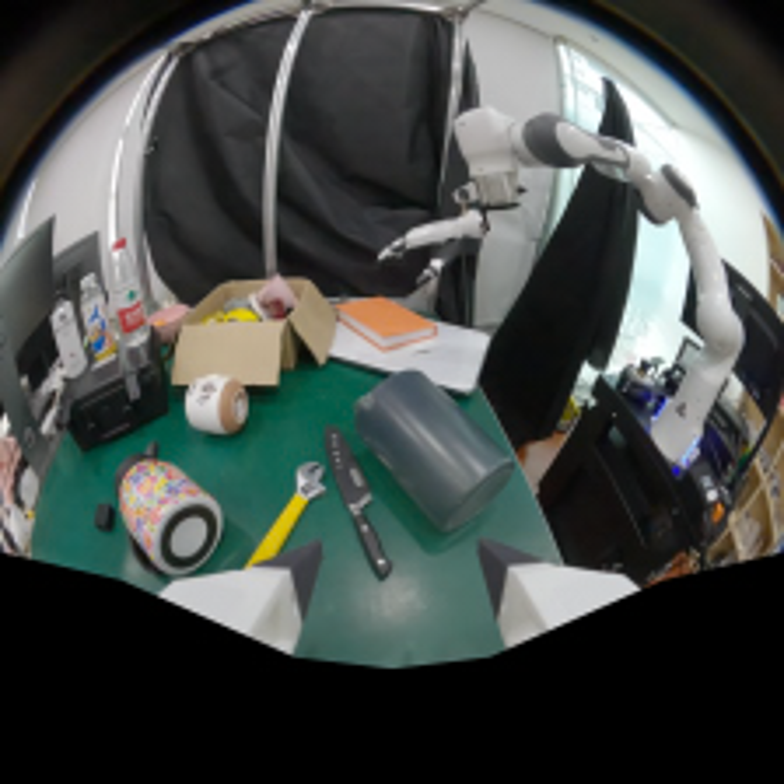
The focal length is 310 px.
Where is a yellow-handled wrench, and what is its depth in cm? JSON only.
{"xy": [288, 516], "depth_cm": 35.2}
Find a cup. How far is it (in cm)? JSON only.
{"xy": [169, 516], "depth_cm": 23.1}
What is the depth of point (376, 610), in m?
0.275
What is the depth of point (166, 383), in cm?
51.5
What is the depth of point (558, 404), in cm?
120.8
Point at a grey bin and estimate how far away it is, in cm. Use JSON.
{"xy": [435, 453], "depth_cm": 32.5}
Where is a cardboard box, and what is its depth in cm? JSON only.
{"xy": [250, 334], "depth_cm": 51.8}
